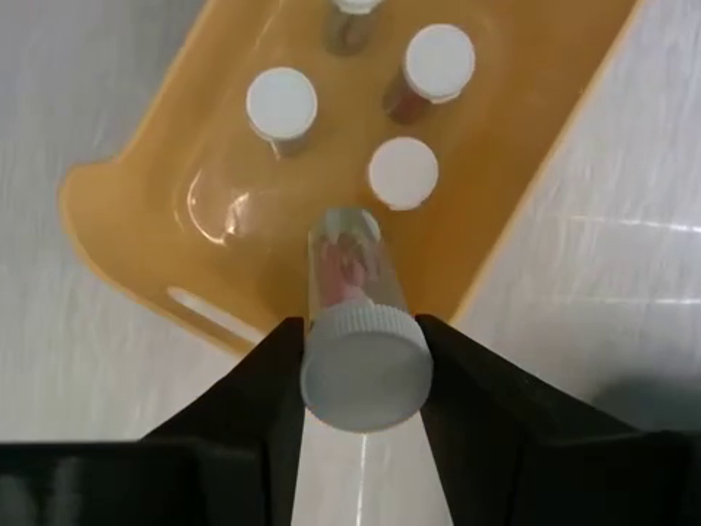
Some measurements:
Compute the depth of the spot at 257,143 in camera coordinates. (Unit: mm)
Roughly 230 millimeters.
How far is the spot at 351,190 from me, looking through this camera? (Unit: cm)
Roughly 23.7 centimeters.
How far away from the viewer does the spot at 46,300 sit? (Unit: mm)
Roughly 228 millimeters.
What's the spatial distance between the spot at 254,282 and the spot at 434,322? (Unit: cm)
Roughly 14.6 centimeters.
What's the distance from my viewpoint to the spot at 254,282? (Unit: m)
Roughly 0.234 meters.
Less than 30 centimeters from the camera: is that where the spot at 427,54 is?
Yes.
